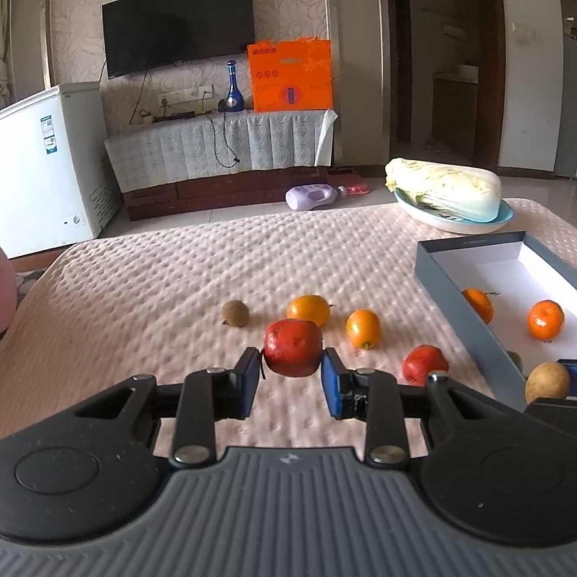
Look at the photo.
the red fruit at pixel (292,349) width, estimated - 2.7 cm
farther from viewpoint the shallow box vs the orange at pixel (547,319) - the shallow box
the red fruit at pixel (292,349)-the small brown fruit at pixel (236,315) closer to camera - the red fruit
